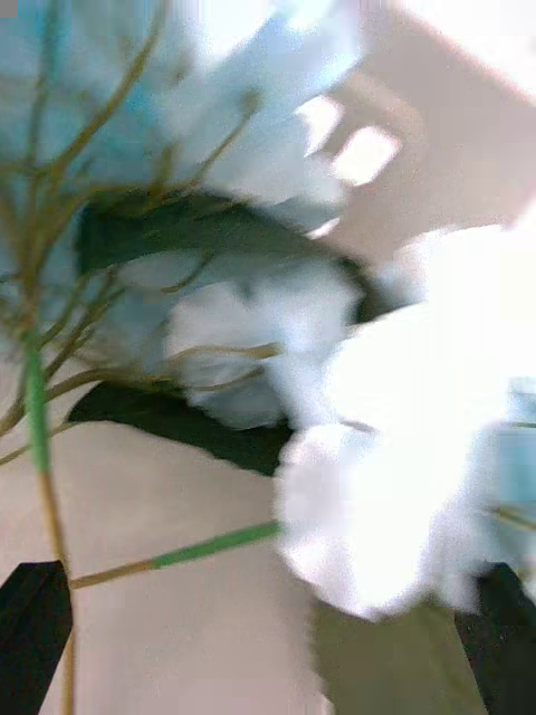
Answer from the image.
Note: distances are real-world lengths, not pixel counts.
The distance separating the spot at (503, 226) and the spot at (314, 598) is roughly 18.0 cm.
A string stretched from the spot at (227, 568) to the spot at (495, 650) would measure 11.4 cm.
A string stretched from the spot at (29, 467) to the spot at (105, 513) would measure 3.4 cm.
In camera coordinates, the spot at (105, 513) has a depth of 17.0 cm.
